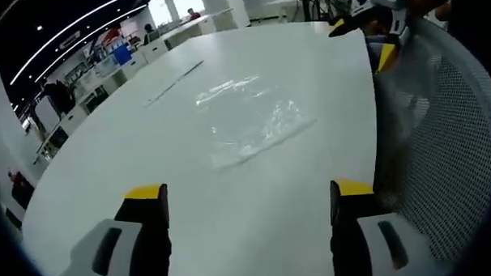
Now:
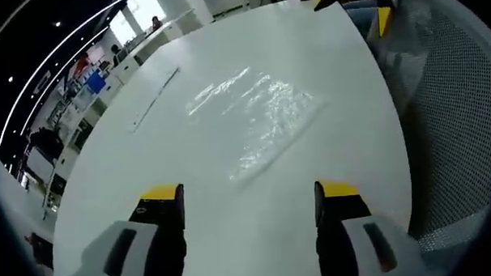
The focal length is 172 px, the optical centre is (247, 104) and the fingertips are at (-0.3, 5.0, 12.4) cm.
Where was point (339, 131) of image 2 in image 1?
[319, 146]
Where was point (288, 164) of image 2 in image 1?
[266, 162]
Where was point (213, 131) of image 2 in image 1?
[215, 121]
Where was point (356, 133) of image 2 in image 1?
[333, 151]
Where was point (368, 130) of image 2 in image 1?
[344, 151]
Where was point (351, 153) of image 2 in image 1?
[322, 167]
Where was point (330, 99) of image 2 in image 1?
[322, 118]
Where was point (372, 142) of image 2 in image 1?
[345, 162]
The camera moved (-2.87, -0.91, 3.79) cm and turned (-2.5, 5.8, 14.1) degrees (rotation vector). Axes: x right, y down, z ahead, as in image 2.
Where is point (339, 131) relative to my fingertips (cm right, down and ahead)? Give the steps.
Match in image 1: (319, 146)
Lens distortion: too large to triangulate
Depth by eye ≈ 19.4 cm
Right of the camera ≈ 11.8 cm
Down from the camera ≈ 3.5 cm
Offset = (right, down, depth) - fingertips = (11.8, 3.5, 19.4) - (-0.3, 5.0, 12.4) = (12.1, -1.5, 7.0) cm
Would closing now pinch that exact spot? no
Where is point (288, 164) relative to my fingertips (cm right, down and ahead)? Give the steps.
Match in image 1: (266, 162)
Lens distortion: too large to triangulate
Depth by eye ≈ 19.5 cm
Right of the camera ≈ 5.0 cm
Down from the camera ≈ 7.3 cm
Offset = (right, down, depth) - fingertips = (5.0, 7.3, 19.5) - (-0.3, 5.0, 12.4) = (5.3, 2.3, 7.1) cm
Would closing now pinch that exact spot? no
